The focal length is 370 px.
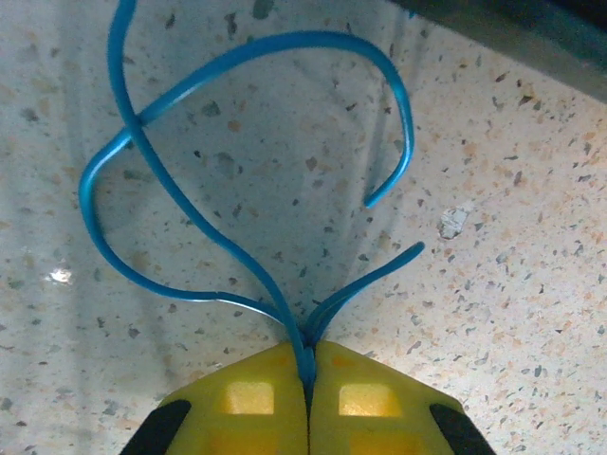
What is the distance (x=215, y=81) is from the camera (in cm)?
6.4

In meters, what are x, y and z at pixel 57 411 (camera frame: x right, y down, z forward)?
(-0.053, 0.040, 0.079)

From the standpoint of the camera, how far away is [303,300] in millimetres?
86

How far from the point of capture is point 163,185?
0.07 metres

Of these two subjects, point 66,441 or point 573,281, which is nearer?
point 66,441

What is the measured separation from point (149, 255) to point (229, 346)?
2.9 cm

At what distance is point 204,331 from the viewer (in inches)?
3.23

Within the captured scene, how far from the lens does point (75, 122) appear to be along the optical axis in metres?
0.06

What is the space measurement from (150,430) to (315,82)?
2.57 inches

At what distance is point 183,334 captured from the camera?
0.266 feet

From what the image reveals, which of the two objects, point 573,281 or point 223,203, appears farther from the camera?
point 573,281

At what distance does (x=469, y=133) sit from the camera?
8.2 cm

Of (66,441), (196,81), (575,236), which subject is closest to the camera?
(196,81)

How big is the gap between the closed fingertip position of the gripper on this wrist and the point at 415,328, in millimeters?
31

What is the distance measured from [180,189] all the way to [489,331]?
96 millimetres

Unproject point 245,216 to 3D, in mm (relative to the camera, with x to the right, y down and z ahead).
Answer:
(-12, -2, 75)

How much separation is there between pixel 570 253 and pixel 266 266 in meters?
0.09

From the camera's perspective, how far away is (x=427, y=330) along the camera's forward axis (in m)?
0.10

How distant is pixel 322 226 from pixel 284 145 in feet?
0.06

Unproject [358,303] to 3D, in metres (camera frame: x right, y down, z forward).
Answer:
(0.014, 0.019, 0.091)

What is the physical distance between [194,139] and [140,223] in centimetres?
1.9

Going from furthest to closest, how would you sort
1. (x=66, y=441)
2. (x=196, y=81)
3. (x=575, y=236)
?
1. (x=575, y=236)
2. (x=66, y=441)
3. (x=196, y=81)

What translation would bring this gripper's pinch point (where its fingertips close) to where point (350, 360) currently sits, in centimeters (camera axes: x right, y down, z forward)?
(0.9, -0.6, -1.5)

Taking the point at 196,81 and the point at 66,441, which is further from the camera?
the point at 66,441

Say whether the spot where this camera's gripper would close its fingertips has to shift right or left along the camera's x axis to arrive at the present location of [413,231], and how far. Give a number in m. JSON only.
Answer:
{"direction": "right", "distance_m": 0.025}

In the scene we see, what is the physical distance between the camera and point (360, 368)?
75 mm

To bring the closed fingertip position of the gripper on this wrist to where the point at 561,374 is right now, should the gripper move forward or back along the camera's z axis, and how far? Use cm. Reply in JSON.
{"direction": "forward", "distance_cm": 3.5}
